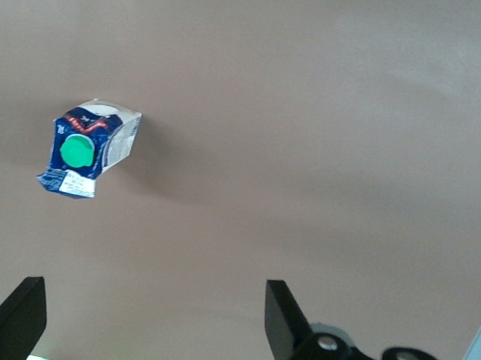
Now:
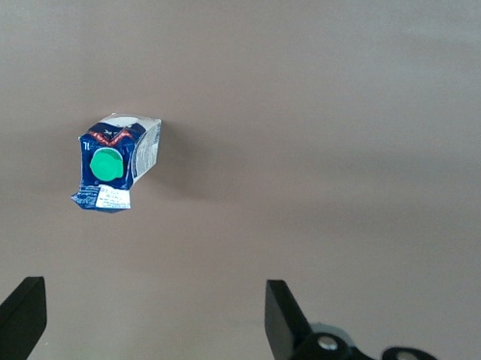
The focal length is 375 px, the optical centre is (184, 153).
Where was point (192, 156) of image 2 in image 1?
[166, 155]
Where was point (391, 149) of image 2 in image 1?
[355, 181]
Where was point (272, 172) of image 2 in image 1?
[240, 183]
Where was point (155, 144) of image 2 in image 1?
[131, 136]
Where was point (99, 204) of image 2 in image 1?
[63, 188]
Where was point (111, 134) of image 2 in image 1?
[88, 121]
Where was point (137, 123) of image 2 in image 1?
[116, 114]
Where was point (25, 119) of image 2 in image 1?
[6, 88]
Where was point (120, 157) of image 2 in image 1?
[91, 146]
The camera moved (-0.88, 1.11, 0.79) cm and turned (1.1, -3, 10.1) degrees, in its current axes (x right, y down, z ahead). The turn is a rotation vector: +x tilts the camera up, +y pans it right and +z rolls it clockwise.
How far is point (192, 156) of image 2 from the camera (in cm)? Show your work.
Same point in image 1: (166, 155)
Lens distortion: small
Without the rotation = (166, 155) rotated by (-1.1, 3, -10.1) degrees = (187, 164)
Shift in y = 164 - 156 = 8 px, too small to triangulate
Depth: about 56.9 cm
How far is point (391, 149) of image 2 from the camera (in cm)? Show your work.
Same point in image 1: (355, 181)
Lens distortion: small
Without the rotation = (355, 181) rotated by (-1.1, 3, -10.1) degrees = (382, 156)
Shift in x = 382 - 391 = -9 px, too small to triangulate
Depth: about 55.0 cm
